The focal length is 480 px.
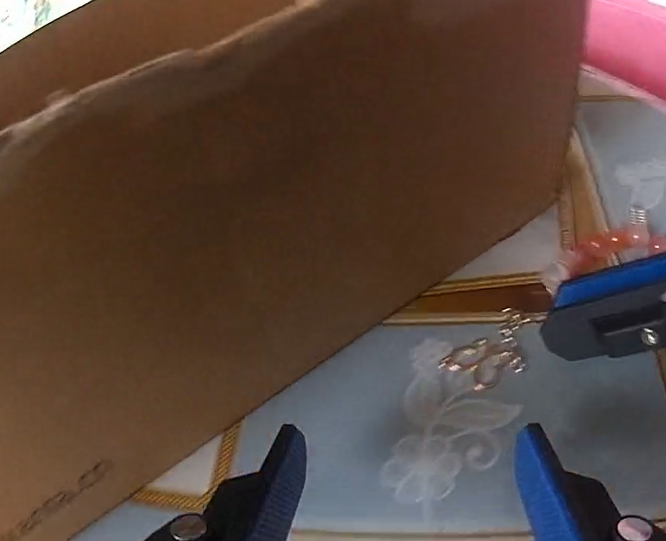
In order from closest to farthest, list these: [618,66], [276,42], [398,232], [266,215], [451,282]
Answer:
[276,42], [266,215], [398,232], [451,282], [618,66]

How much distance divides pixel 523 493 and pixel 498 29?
12.3 cm

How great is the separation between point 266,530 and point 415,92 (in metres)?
0.11

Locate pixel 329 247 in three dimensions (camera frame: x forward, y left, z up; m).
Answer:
(0.131, 0.001, 0.006)

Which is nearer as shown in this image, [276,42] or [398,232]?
[276,42]

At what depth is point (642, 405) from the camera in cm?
12.4

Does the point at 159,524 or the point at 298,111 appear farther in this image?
the point at 159,524

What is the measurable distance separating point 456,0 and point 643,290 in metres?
0.09

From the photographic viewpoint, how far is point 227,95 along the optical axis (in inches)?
3.47

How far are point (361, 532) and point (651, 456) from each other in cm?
9.0

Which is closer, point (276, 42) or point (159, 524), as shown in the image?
point (276, 42)

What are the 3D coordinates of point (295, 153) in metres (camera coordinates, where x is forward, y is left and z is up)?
(0.106, 0.009, 0.026)

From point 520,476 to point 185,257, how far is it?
9.3 centimetres

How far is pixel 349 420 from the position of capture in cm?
14.3

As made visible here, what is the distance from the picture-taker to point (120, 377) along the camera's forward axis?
0.11 meters

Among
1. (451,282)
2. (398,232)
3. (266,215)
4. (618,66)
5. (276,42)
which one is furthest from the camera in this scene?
(618,66)

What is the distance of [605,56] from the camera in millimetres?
281

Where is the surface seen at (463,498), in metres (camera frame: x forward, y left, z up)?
(0.118, -0.035, -0.063)

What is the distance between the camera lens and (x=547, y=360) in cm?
14.4

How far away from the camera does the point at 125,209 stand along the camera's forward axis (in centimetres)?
8.9

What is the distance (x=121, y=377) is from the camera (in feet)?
0.36

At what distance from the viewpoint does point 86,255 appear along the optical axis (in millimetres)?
88
